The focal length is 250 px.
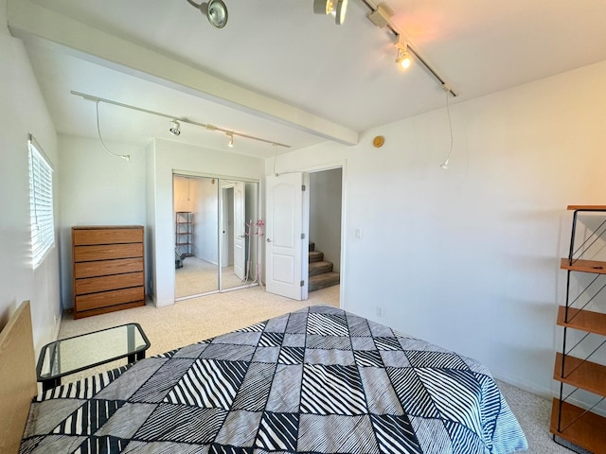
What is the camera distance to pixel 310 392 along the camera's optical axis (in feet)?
3.61

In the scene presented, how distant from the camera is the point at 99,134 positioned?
3336 millimetres

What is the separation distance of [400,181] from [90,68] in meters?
2.87

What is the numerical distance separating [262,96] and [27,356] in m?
2.21

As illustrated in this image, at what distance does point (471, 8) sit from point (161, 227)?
12.9 ft

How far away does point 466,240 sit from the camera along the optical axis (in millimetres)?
2311

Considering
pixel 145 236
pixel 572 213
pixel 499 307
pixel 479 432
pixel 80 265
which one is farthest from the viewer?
pixel 145 236

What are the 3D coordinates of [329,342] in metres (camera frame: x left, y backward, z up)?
(-0.16, -1.52, -0.71)

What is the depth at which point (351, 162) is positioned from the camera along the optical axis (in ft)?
10.6

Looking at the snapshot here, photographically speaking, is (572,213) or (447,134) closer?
(572,213)

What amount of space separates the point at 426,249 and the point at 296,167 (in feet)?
7.85

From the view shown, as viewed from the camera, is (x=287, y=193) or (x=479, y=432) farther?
(x=287, y=193)

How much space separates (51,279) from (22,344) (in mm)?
2053

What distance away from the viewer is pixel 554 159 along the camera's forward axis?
1874 millimetres

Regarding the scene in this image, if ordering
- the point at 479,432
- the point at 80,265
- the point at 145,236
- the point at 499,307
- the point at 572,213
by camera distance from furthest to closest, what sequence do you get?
the point at 145,236 → the point at 80,265 → the point at 499,307 → the point at 572,213 → the point at 479,432

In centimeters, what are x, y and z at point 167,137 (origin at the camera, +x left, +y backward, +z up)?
(193, -352, 127)

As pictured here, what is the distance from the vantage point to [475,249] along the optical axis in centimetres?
226

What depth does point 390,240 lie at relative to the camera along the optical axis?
2.86m

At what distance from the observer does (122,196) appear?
3.86 m

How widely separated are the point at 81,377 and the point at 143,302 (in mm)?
1632

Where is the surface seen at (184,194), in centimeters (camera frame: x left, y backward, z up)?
(252, -525, 69)

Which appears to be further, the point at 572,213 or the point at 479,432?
the point at 572,213

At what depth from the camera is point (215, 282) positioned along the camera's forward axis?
4680 mm
